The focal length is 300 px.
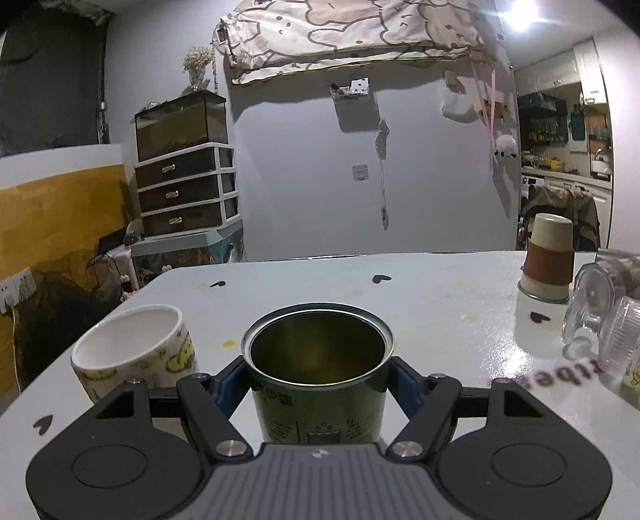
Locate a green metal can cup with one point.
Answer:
[317,383]

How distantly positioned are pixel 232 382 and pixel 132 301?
417 millimetres

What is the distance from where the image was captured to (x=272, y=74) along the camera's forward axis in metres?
0.850

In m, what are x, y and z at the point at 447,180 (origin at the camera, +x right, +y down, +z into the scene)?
(0.477, -0.418, 0.988)

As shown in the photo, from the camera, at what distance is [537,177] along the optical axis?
6.761ft

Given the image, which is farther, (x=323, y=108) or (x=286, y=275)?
(x=323, y=108)

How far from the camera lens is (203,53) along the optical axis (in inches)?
30.40

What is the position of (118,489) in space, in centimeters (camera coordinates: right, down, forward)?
(-4.0, 3.9, 3.9)

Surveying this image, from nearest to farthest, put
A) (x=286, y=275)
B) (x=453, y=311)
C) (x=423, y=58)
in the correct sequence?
(x=453, y=311) → (x=286, y=275) → (x=423, y=58)

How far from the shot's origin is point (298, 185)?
1060mm

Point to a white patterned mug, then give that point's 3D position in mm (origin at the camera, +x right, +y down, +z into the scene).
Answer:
(134, 359), at (-75, 27, 102)

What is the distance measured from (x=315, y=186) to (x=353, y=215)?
0.584 ft

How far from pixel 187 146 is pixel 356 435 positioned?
1.013 meters

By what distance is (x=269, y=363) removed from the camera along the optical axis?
156 millimetres

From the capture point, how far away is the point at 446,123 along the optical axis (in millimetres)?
898

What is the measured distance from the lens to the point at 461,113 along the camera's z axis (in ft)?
2.853

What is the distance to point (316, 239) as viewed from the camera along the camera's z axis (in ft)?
3.724

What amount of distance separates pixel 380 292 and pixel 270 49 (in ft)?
3.314

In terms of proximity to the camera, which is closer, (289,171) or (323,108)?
(323,108)
